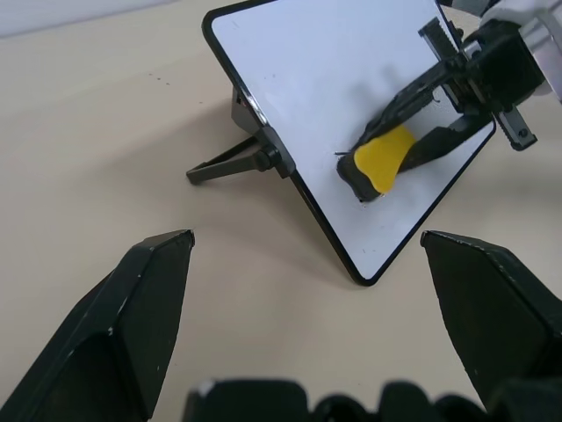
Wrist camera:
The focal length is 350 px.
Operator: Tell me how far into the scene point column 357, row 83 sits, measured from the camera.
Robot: 227 mm
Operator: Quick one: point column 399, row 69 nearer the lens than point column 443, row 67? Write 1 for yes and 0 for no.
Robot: 0
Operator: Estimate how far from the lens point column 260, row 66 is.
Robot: 192 mm
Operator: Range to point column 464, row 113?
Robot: 237 mm
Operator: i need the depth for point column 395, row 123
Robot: 216 mm
